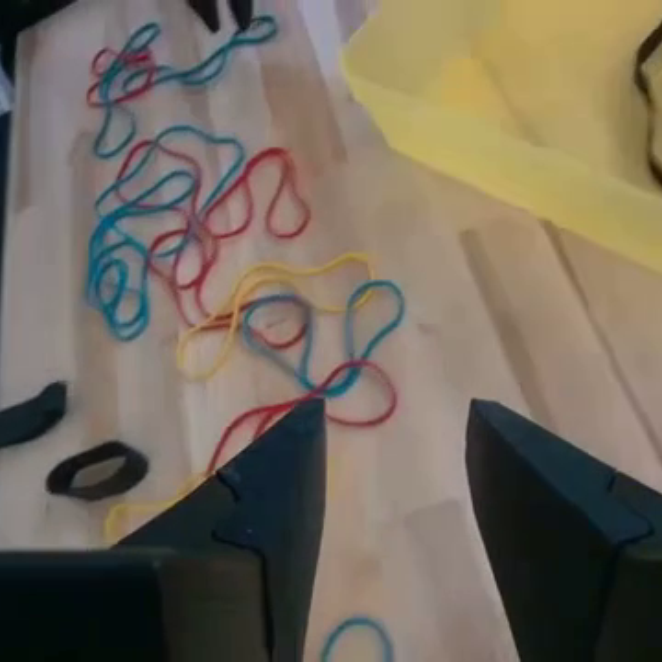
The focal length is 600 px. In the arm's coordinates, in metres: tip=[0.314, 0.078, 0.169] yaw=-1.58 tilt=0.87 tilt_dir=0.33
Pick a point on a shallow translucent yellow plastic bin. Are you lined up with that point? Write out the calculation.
Shallow translucent yellow plastic bin: pixel (490, 79)
Spot straight below the gripper: (530, 535)
Gap right in the picture ≈ 0.010 m (as if seen from straight overhead; perspective puts the point's pixel left of the landing spot)
Gap up in the picture ≈ 0.265 m
Picture right, in the arm's axes = (cos(yaw), sin(yaw)) = (cos(-1.58), sin(-1.58)) = (-0.009, -1.000)
Picture up, in the arm's axes = (-sin(yaw), cos(yaw)) = (1.000, -0.009)
Move = gap right × picture right + gap up × picture up = 0.010 × (-0.009, -1.000) + 0.265 × (1.000, -0.009) = (0.265, -0.012) m
New position = tip + move = (0.314, 0.078) + (0.265, -0.012) = (0.579, 0.066) m
Length of the move = √(0.265² + (-0.012)²) = 0.265 m
Lined up (within 0.02 m)? 0.265 ≥ 0.02, so no
